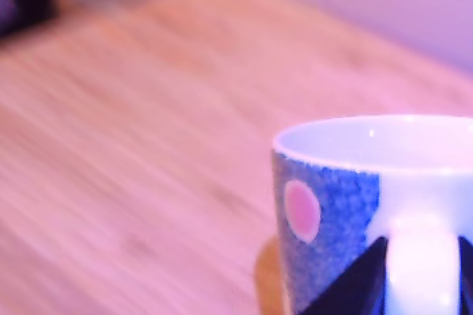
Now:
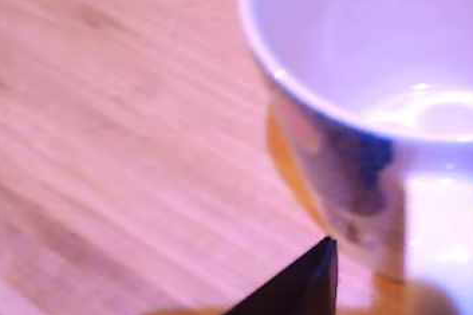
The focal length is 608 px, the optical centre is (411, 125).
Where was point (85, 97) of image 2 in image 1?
[217, 265]
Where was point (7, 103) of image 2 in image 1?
[152, 264]
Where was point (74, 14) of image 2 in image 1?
[209, 192]
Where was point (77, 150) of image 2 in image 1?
[209, 312]
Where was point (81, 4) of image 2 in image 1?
[215, 184]
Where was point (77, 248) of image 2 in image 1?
out of view
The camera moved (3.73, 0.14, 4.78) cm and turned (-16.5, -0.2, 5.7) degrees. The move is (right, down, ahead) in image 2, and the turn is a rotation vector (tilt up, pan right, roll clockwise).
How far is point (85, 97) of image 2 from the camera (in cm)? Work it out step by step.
Match in image 1: (217, 265)
Lens distortion: small
With the camera's turn undone = (217, 265) rotated by (16.5, 0.2, -5.7) degrees = (231, 106)
Parallax in x = 231 - 85 = 146 px
Pixels from centre = 231 - 411 = -180 px
Depth = (focal length · move right - pixels from centre · move ahead) / parallax = (608 · 3.73 - (-180) · 4.78) / 146 = (2267.84 - (-860.4)) / 146 = 3128.24 / 146 = 21.4 cm
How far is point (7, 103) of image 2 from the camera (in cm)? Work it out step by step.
Match in image 1: (152, 264)
Lens distortion: small
With the camera's turn undone = (152, 264) rotated by (16.5, 0.2, -5.7) degrees = (168, 111)
Parallax in x = 168 - 7 = 161 px
Pixels from centre = 168 - 411 = -243 px
Depth = (focal length · move right - pixels from centre · move ahead) / parallax = (608 · 3.73 - (-243) · 4.78) / 161 = (2267.84 - (-1161.54)) / 161 = 3429.38 / 161 = 21.3 cm
